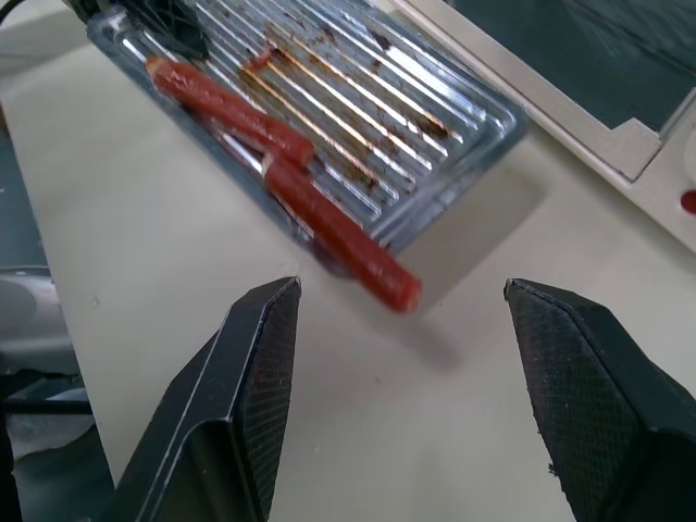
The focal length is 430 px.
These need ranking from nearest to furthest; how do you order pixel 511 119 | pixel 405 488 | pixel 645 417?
1. pixel 645 417
2. pixel 405 488
3. pixel 511 119

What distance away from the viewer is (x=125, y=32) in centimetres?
26.4

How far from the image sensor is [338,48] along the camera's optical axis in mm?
267

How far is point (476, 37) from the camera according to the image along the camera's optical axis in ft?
0.855

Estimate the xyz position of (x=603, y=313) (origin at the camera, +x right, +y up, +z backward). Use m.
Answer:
(0.045, -0.009, -0.073)

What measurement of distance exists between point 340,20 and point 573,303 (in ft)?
0.850

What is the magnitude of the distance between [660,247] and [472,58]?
0.513 feet

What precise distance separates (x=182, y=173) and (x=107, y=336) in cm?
11.0

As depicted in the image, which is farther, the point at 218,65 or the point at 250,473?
the point at 218,65

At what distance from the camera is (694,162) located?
18.6 cm

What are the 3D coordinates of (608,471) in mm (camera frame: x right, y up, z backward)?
(39, -31, -62)

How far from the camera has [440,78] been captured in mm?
247

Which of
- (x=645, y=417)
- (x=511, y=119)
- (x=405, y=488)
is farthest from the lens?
(x=511, y=119)

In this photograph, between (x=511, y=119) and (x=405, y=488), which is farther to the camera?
(x=511, y=119)

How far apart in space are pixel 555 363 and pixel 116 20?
1.021 ft

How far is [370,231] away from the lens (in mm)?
214

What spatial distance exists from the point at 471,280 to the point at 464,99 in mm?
102

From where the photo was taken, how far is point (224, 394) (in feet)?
0.200

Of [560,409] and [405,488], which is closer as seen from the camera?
[560,409]

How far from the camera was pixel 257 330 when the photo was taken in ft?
0.233

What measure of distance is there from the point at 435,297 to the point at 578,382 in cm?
15.5

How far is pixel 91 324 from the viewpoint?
224mm

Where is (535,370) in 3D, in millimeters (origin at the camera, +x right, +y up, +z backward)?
(39, -22, -87)
